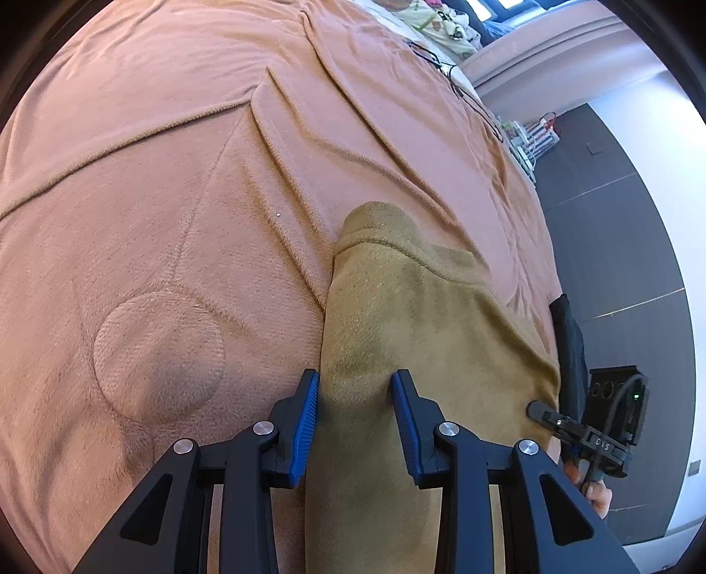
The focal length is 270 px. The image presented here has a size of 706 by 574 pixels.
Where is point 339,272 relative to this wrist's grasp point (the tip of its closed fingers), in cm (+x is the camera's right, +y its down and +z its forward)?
(-0.8, -5.1, 0.3)

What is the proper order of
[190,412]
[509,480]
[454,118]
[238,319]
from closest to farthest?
[509,480]
[190,412]
[238,319]
[454,118]

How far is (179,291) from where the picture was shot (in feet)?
0.296

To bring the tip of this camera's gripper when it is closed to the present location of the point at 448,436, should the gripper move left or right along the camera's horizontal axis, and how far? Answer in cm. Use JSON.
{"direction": "right", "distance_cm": 2.7}

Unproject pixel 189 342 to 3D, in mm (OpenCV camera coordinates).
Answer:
(-63, 14, 89)

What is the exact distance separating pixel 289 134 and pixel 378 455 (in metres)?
0.188

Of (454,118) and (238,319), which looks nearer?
(238,319)

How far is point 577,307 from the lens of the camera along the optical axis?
1097mm

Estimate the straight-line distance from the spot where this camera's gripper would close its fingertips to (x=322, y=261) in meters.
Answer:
0.059

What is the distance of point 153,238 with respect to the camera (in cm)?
8.7

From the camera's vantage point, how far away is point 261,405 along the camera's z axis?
101 mm

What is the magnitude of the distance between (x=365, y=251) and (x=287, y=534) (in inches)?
5.60

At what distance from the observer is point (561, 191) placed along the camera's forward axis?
117.1cm

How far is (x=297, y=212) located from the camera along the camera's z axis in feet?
0.441

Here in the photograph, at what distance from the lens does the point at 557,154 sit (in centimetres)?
115.7

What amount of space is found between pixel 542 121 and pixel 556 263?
0.888m

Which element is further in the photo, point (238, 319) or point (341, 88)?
point (341, 88)

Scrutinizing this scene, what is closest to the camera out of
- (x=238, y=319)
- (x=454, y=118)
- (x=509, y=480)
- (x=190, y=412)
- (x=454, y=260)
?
(x=509, y=480)

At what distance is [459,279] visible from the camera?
16.7 cm

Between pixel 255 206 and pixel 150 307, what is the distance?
6.9 cm

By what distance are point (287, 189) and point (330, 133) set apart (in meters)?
0.073

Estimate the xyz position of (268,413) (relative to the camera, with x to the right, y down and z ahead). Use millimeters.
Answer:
(-36, 45, 102)

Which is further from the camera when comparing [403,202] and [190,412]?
[403,202]

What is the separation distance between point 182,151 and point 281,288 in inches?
3.61

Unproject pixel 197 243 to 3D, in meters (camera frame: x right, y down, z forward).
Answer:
(-0.067, -0.026, 0.099)

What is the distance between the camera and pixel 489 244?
303 millimetres

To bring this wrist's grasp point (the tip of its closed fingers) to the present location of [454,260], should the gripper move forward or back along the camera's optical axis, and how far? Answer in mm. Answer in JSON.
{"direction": "forward", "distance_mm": 45}
